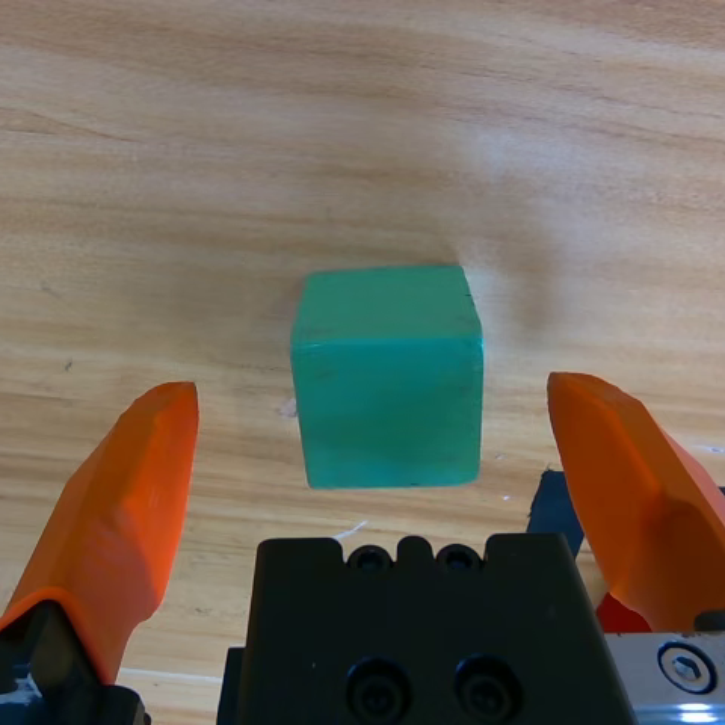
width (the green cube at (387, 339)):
3.9 cm
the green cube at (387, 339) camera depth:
12.2 cm
